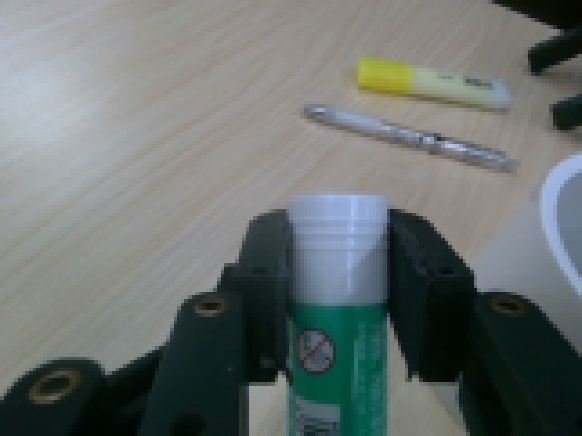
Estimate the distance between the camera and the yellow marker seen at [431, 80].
Roughly 29.2 cm
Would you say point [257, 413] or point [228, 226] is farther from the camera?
Point [228, 226]
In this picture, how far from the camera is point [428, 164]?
Roughly 26.0 cm
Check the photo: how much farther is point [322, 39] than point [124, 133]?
Roughly 9.4 cm
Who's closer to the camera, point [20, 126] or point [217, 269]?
Point [217, 269]
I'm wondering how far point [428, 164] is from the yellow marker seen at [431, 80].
Roughly 7.5 cm
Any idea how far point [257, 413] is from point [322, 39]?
Roughly 29.4 cm
